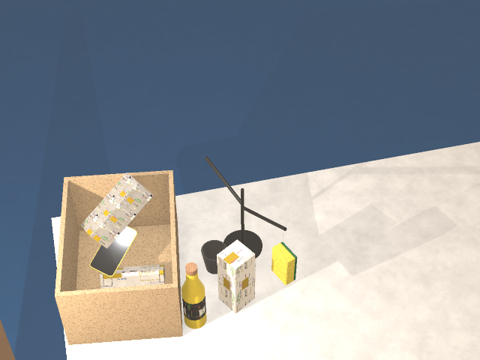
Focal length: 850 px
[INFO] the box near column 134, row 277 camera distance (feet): 7.5
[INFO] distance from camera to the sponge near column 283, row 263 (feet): 7.2
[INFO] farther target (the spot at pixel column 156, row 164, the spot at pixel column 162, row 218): spot at pixel column 156, row 164
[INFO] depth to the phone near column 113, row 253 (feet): 7.5
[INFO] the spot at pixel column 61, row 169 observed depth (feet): 12.2
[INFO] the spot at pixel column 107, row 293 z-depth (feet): 6.8
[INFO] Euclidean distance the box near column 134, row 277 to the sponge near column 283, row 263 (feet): 1.3
